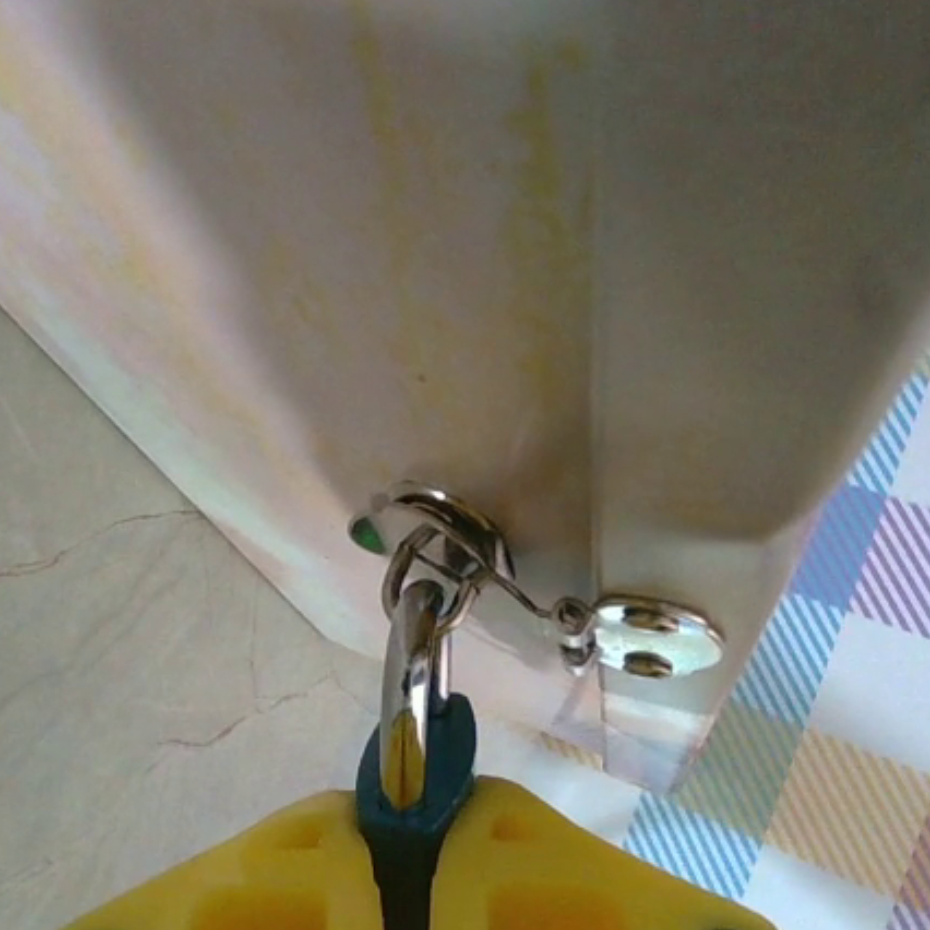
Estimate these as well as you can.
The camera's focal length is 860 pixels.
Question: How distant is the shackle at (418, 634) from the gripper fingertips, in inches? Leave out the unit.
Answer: 1.1

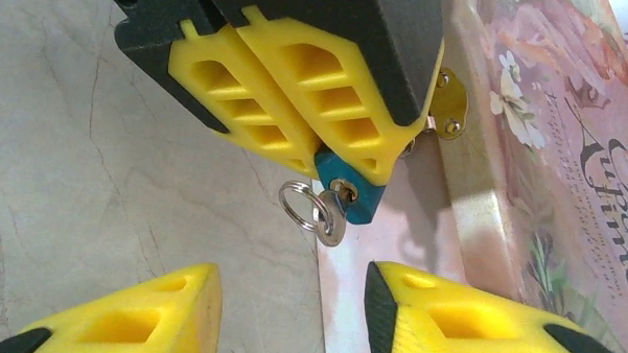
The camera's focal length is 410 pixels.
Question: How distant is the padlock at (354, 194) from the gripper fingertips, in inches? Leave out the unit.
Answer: 1.1

